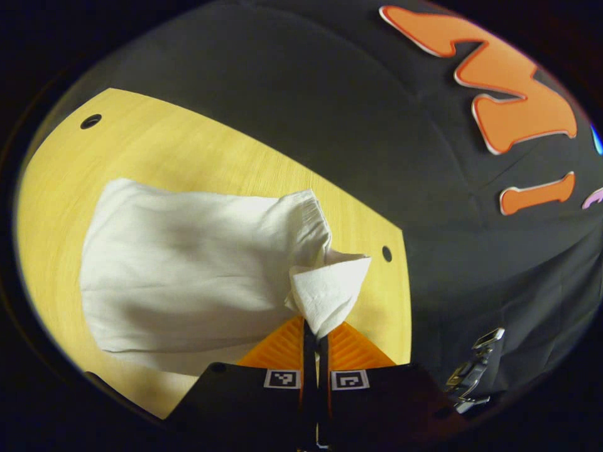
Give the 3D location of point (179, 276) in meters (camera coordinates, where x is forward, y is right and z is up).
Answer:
(0.185, -0.134, -0.061)

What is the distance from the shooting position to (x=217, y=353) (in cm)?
15.4

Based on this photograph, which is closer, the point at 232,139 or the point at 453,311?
the point at 232,139

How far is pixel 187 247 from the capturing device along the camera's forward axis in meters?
0.205

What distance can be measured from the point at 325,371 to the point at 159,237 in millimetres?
224

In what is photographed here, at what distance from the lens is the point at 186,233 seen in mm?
211

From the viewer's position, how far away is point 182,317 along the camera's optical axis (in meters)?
0.160

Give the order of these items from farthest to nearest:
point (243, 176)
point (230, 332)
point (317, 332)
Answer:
point (243, 176) > point (230, 332) > point (317, 332)

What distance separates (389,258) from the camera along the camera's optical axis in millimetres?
478

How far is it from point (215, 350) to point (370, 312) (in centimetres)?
33.9

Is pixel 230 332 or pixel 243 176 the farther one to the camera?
pixel 243 176

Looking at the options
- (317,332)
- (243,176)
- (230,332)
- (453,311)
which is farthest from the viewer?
(453,311)

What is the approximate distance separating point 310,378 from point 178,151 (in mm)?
392

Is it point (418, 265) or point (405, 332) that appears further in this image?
point (418, 265)

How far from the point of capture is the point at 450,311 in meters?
0.535

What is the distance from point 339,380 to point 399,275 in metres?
0.499

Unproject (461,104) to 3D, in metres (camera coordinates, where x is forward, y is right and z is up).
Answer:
(0.157, 0.212, 0.193)

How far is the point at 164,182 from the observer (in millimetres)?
266

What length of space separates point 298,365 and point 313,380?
0.014 metres

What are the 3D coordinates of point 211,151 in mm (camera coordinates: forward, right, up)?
(318, -167, 153)

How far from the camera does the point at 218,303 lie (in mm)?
186

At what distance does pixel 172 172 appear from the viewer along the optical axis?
27.7cm

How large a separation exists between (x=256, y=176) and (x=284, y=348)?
327 millimetres
